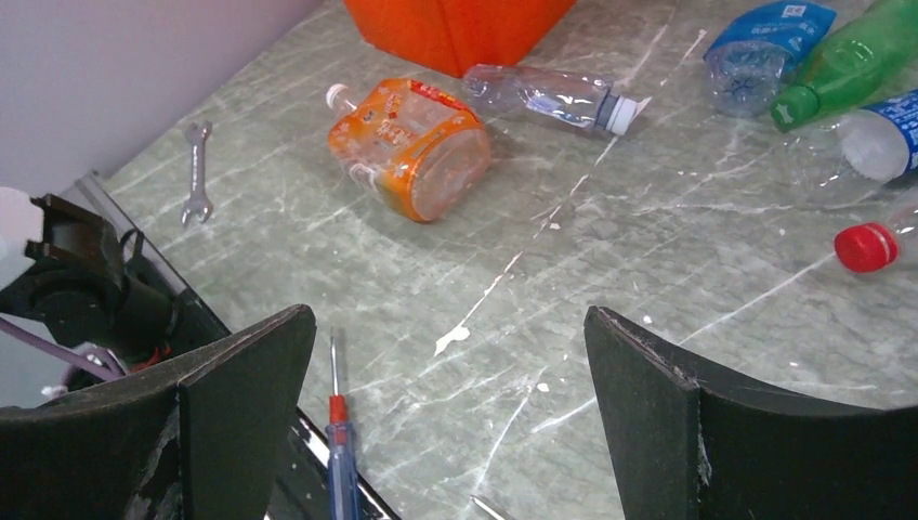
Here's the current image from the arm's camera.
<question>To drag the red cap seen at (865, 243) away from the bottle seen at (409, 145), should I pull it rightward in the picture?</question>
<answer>yes</answer>
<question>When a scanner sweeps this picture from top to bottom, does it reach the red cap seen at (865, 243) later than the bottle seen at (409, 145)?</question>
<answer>yes</answer>
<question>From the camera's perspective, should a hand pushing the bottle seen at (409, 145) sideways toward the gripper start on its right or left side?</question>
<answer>left</answer>
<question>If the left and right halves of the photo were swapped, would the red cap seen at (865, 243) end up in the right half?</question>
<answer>no</answer>
